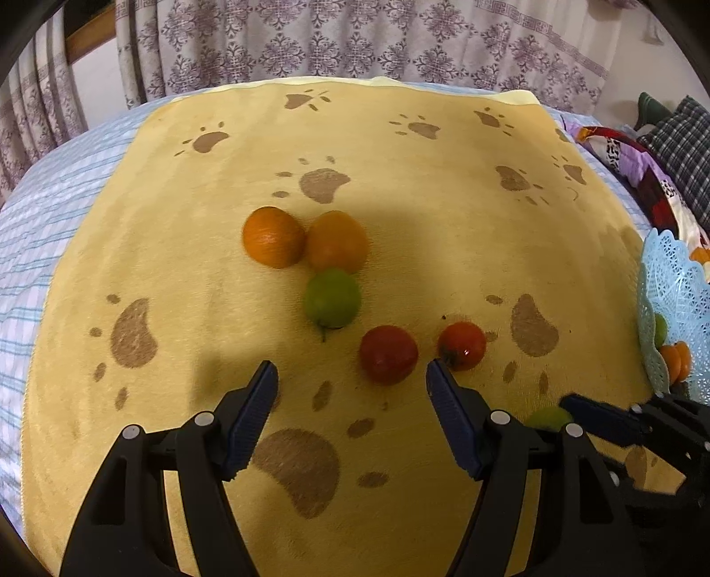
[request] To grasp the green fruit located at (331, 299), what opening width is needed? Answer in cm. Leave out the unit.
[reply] 2.7
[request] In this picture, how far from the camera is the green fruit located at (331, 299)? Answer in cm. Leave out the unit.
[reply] 12.8
